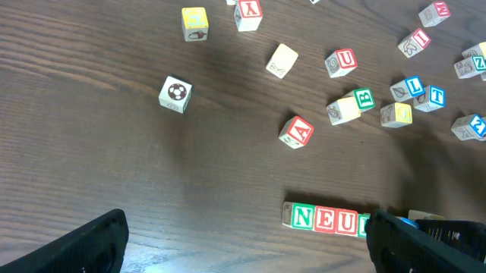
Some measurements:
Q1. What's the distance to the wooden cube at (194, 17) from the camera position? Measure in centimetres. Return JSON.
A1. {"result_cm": 31.5}

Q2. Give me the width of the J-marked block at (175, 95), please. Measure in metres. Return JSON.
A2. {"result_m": 0.032}

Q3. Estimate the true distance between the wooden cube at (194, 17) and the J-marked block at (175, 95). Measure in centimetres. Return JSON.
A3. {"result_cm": 11.0}

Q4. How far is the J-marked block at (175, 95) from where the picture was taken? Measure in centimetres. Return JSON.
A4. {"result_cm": 28.8}

